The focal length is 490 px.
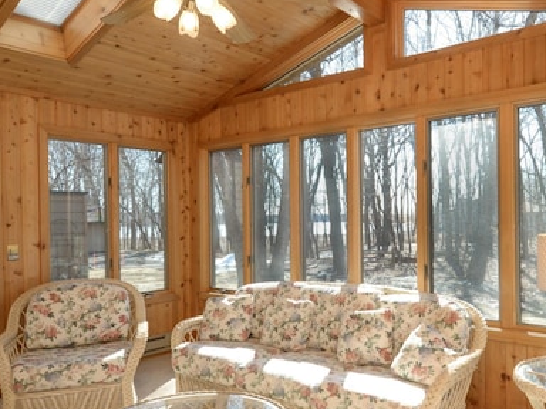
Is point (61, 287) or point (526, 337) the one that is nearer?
point (526, 337)

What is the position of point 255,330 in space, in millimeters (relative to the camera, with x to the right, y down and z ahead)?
(-128, 981, 3863)

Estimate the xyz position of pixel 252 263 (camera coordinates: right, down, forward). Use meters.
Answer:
(-0.19, 0.59, 4.95)

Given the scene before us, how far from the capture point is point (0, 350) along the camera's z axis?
11.4 feet

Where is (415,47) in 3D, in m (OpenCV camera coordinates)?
(1.12, -1.22, 3.77)

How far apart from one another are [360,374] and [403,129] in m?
1.93

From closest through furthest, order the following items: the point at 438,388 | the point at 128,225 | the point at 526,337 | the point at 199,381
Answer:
the point at 438,388
the point at 526,337
the point at 199,381
the point at 128,225

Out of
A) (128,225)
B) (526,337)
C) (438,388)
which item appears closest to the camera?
(438,388)

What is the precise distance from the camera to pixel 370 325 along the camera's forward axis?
3154 millimetres

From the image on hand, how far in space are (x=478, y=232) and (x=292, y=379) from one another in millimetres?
1655

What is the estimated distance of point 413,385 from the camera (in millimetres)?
2642

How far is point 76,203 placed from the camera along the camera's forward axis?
4.79m

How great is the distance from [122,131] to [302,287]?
2.48 metres

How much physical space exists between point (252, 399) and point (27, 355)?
1967mm

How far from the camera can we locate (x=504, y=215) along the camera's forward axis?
126 inches

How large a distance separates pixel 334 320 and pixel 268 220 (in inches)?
61.0

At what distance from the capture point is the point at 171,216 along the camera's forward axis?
5.41 metres

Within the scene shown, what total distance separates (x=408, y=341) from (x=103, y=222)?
325cm

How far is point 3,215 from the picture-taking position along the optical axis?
4323mm

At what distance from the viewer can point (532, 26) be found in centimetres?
314

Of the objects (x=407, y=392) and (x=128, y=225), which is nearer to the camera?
(x=407, y=392)

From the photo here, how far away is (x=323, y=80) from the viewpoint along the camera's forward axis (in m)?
4.33

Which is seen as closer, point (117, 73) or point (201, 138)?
point (117, 73)
